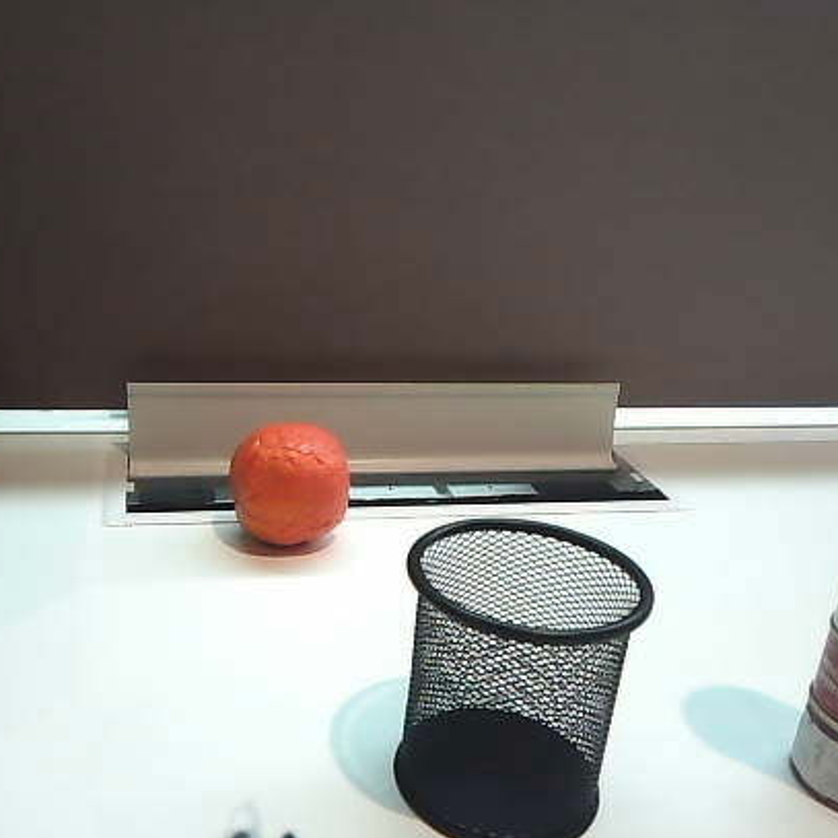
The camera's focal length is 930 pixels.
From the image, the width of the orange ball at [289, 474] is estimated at 7 cm.
